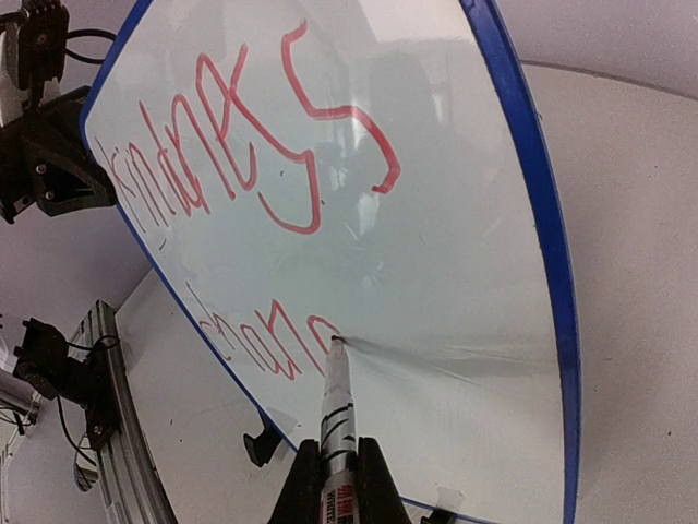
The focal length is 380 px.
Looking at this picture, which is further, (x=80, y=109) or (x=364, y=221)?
(x=80, y=109)

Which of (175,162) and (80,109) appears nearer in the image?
(175,162)

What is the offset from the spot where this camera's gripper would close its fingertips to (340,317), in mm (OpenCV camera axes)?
(-2, -33, 38)

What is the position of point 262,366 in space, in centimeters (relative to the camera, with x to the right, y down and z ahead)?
(-4.4, 5.7, 20.2)

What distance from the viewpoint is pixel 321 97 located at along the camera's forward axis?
0.084m

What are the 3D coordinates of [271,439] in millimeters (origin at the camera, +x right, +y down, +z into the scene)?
(-58, 145, 286)

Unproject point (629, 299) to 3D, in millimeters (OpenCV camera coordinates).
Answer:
(218, 27, 225)

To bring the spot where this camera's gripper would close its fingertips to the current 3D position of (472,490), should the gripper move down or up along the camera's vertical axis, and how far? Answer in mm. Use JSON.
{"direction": "down", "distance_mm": 65}

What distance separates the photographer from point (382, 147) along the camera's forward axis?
3.28 inches

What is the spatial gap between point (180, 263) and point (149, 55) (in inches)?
4.25

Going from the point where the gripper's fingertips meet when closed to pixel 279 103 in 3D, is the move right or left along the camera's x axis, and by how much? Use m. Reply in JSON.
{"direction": "left", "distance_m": 0.018}

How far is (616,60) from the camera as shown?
34.6 cm

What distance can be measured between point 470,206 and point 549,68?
0.483 m

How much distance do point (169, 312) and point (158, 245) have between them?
369 mm

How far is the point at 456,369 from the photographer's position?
114 millimetres

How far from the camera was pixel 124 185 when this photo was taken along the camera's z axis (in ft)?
0.563

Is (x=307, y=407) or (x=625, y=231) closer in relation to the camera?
(x=307, y=407)

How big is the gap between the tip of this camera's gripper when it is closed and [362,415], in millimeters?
78

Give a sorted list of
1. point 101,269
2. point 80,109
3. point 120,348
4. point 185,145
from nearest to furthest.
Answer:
1. point 185,145
2. point 80,109
3. point 120,348
4. point 101,269

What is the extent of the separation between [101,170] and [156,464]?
1.144 feet

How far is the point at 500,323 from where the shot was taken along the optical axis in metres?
0.094

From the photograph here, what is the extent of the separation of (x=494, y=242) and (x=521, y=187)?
0.052ft

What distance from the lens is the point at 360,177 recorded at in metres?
0.092

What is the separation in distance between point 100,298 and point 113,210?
0.176m

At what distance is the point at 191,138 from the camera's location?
11.9cm

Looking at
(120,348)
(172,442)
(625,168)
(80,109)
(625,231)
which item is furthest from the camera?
(120,348)

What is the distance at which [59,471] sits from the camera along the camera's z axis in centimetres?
43.2
